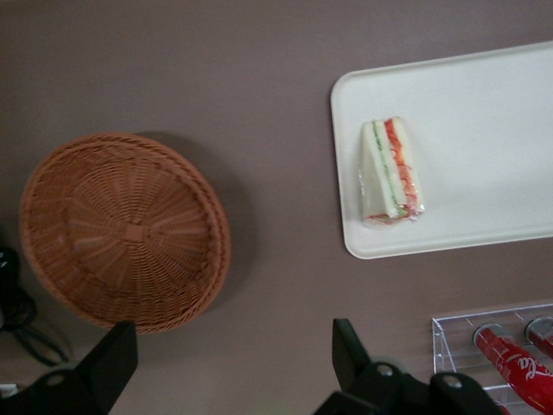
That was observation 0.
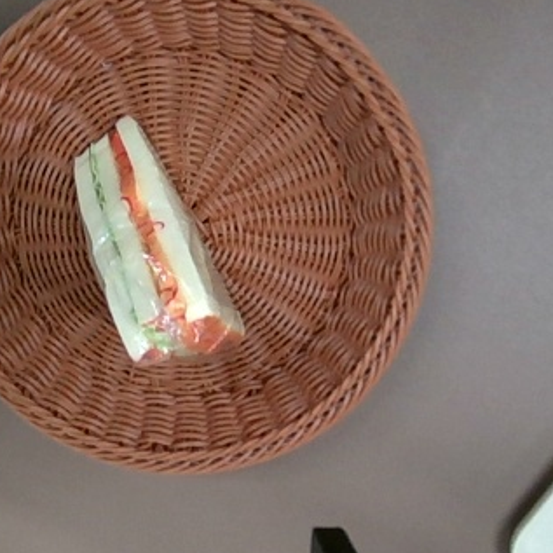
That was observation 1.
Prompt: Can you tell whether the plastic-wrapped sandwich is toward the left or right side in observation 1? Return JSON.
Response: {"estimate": "left"}

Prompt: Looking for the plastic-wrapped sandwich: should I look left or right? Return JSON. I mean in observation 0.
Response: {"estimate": "right"}

